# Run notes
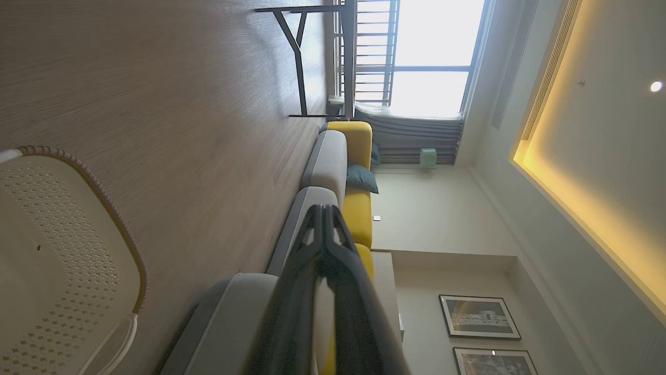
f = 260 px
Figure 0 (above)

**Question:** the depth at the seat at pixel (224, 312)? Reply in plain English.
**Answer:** The estimated depth of the seat at pixel (224, 312) from the camera is 67.9 cm.

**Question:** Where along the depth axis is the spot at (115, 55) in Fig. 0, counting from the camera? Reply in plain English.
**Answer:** The spot at (115, 55) in Fig. 0 sits 50.5 cm from the camera.

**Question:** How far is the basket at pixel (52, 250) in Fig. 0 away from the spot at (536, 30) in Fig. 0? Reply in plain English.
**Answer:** A string stretched from the basket at pixel (52, 250) in Fig. 0 to the spot at (536, 30) in Fig. 0 would measure 367.8 cm.

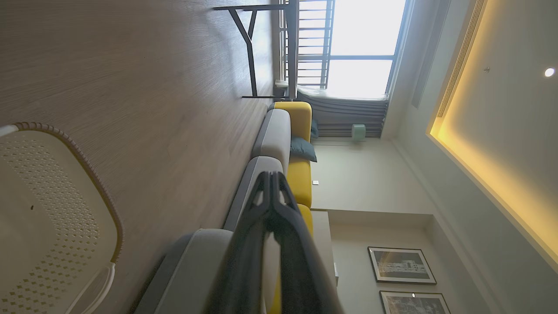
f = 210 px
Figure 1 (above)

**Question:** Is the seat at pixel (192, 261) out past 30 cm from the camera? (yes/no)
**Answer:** Yes.

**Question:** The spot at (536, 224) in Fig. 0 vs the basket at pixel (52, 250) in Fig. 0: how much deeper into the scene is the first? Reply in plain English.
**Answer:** The spot at (536, 224) in Fig. 0 sits deeper in the scene than the basket at pixel (52, 250) in Fig. 0, by 200.6 cm.

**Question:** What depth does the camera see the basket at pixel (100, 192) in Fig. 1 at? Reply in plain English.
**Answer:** The depth of the basket at pixel (100, 192) in Fig. 1 is 36.7 cm.

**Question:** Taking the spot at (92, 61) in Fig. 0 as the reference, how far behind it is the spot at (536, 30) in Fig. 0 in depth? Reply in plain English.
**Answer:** How much farther the spot at (536, 30) in Fig. 0 is than the spot at (92, 61) in Fig. 0 from the camera: 202.7 cm.

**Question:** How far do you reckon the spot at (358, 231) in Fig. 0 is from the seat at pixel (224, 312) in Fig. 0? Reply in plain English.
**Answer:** Straight-line distance, the spot at (358, 231) in Fig. 0 to the seat at pixel (224, 312) in Fig. 0: 165.6 cm.

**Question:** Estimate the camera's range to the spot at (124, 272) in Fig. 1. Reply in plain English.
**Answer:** The spot at (124, 272) in Fig. 1 sits 59.8 cm from the camera.

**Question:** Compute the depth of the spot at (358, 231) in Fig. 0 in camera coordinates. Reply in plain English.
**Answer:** The image puts the spot at (358, 231) in Fig. 0 at a depth of 224.3 cm.

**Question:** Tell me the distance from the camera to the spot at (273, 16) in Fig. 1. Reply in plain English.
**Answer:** The camera sees the spot at (273, 16) in Fig. 1 at a depth of 290.8 cm.

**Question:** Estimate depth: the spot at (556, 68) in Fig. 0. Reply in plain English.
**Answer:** Relative to the camera, the spot at (556, 68) in Fig. 0 sits at a depth of 217.6 cm.

